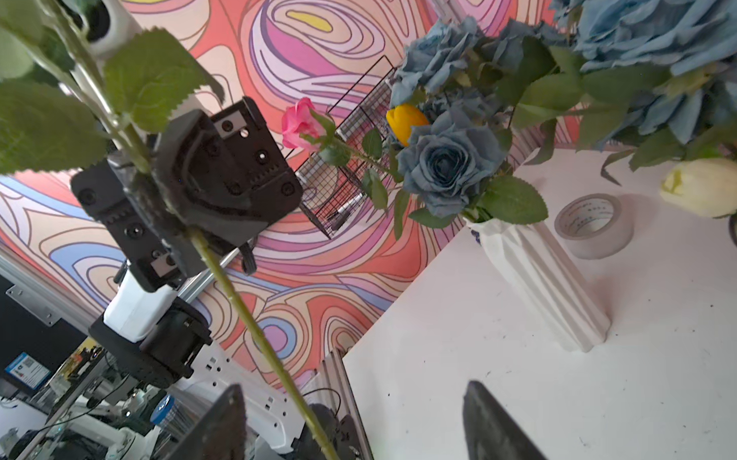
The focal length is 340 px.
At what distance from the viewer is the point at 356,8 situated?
724 millimetres

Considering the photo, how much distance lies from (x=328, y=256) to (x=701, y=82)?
0.728 m

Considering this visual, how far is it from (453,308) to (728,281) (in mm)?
397

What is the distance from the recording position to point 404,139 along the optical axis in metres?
0.339

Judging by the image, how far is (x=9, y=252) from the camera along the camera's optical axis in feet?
2.108

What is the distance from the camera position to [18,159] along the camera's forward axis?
0.097m

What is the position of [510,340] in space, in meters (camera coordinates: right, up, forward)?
(0.231, -0.167, 0.580)

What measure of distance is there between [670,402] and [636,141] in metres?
0.294

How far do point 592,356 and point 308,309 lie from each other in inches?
23.36

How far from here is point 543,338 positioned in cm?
54.3

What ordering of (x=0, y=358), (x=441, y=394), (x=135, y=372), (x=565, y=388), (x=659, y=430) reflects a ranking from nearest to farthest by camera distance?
(x=659, y=430)
(x=135, y=372)
(x=565, y=388)
(x=441, y=394)
(x=0, y=358)

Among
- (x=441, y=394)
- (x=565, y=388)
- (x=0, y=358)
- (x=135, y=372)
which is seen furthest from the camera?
(x=0, y=358)

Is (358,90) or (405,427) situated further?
(358,90)

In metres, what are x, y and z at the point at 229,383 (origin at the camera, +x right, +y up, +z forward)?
(-0.199, -0.202, 0.492)

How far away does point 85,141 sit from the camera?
103 millimetres

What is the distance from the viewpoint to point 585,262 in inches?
22.67

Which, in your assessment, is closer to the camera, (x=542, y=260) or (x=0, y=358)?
(x=542, y=260)

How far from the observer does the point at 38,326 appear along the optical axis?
0.728m

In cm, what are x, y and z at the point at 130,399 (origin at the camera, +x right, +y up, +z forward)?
(-68.2, -44.9, 98.0)

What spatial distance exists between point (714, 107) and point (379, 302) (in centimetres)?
75.8

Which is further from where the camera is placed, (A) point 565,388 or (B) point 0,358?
(B) point 0,358

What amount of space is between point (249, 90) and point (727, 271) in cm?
81.3

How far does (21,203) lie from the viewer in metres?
0.631
